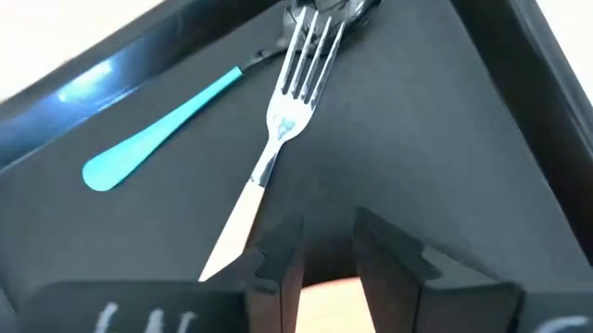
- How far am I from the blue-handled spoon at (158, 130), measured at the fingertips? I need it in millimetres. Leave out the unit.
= 115
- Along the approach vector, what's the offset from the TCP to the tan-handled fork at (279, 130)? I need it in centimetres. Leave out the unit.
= 7
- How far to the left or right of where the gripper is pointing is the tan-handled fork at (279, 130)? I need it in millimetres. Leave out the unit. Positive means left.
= 21
